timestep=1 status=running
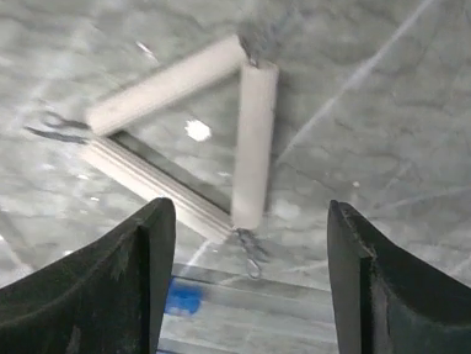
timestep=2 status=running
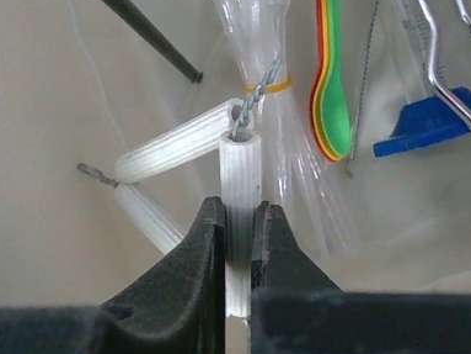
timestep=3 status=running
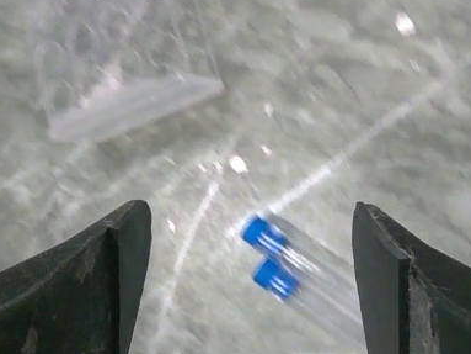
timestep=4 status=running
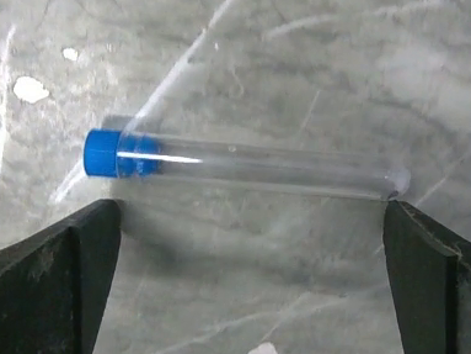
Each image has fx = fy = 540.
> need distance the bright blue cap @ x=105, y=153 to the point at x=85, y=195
0.019 meters
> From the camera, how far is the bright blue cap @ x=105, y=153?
0.142 meters
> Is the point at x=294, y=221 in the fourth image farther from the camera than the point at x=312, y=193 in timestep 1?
No
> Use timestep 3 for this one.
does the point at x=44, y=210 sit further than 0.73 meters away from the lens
No
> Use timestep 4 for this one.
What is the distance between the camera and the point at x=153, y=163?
0.147 meters
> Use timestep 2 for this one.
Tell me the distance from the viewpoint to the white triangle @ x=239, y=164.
0.133 meters
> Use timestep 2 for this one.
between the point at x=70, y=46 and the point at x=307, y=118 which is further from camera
The point at x=307, y=118
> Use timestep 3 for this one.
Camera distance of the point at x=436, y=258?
0.100 meters
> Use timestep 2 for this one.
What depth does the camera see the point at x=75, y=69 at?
0.209 meters
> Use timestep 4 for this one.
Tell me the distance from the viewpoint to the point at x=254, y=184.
0.149 meters
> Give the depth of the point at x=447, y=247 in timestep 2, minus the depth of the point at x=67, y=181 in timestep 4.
0.093 meters
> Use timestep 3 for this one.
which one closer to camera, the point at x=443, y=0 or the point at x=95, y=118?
The point at x=443, y=0
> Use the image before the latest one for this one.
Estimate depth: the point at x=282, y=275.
0.232 meters
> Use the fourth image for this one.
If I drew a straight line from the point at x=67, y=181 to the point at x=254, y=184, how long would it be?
0.053 meters
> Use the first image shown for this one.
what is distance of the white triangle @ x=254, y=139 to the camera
0.174 meters
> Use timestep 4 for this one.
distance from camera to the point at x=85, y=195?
0.155 meters
